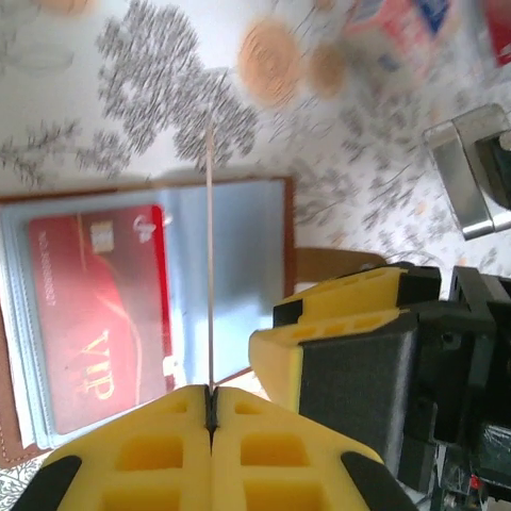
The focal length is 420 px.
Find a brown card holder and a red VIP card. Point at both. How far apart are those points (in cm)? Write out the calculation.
Brown card holder: pixel (11, 452), depth ≈ 15.7 cm
Red VIP card: pixel (98, 261), depth ≈ 15.9 cm
Difference across the image ≈ 8.1 cm
Depth difference = 15.9 - 15.7 = 0.2 cm
Distance = √(difference across the image² + depth difference²) = √(8.1² + 0.2²) = 8.1 cm
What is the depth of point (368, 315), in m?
0.149
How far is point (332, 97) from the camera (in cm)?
23.5
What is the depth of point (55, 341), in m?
0.155
